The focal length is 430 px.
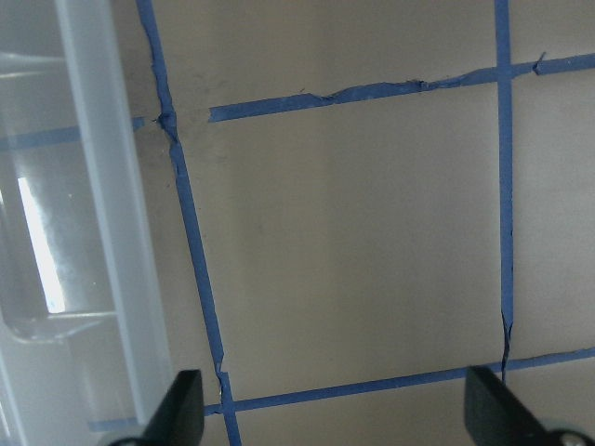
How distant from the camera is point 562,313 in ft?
1.170

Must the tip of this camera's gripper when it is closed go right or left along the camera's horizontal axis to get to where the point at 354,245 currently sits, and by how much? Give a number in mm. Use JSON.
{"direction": "right", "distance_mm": 29}

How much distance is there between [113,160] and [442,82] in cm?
24.1

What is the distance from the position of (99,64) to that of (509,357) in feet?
1.286

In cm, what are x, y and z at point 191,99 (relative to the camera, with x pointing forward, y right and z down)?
(30.1, -7.8, -8.4)

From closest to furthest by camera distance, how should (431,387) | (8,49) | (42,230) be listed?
(8,49) < (42,230) < (431,387)

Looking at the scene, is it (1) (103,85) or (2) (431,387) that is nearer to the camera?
(1) (103,85)

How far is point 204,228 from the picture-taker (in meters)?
0.325

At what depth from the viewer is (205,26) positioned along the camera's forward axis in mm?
289

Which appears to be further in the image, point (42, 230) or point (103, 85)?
point (42, 230)

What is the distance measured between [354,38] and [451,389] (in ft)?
0.973

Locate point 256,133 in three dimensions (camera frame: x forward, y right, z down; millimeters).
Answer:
(308, -34, -62)

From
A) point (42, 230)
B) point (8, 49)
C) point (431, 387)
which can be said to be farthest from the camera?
point (431, 387)

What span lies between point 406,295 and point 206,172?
0.602 feet

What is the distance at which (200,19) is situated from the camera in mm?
288

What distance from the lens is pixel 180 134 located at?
306mm

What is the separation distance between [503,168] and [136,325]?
1.016 feet

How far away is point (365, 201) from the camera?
0.325m

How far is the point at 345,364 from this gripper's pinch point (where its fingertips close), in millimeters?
211

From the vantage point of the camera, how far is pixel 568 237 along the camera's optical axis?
339 mm

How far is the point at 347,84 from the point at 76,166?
20.2 cm

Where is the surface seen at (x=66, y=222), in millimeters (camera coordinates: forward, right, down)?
(319, -176, 2)

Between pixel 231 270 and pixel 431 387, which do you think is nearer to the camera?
pixel 231 270

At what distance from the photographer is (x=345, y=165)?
1.040 feet

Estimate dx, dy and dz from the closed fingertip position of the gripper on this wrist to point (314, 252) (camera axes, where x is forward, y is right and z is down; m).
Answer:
(0.174, -0.002, -0.035)

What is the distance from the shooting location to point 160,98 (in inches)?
11.79

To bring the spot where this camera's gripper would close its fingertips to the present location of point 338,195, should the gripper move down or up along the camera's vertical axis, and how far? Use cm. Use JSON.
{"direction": "up", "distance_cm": 7.8}
